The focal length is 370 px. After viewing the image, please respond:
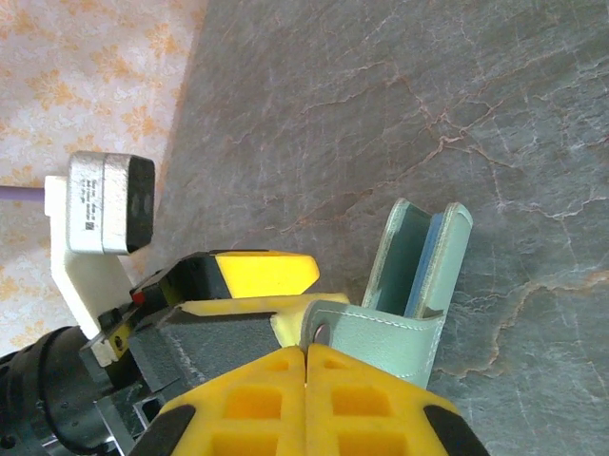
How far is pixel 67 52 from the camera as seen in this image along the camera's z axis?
20.75 inches

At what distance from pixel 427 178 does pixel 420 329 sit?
115 millimetres

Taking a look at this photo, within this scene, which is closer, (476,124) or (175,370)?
(175,370)

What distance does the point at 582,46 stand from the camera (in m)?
0.170

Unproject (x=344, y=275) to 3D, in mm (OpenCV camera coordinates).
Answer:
(25, 34, 250)

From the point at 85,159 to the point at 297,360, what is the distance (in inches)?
4.78

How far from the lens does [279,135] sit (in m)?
0.344

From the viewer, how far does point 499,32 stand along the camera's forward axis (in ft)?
0.664

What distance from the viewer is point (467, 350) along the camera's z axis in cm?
18.1

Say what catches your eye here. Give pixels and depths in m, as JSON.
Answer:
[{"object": "card holder", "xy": [390, 343], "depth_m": 0.122}]

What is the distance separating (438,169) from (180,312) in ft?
0.521

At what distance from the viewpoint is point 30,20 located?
0.498m

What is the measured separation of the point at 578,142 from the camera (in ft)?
0.538

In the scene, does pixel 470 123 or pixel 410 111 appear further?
pixel 410 111

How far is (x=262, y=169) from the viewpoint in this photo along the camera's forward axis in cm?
35.3

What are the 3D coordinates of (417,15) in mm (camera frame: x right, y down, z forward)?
(74, -142, 249)

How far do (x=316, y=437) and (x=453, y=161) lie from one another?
18.4cm
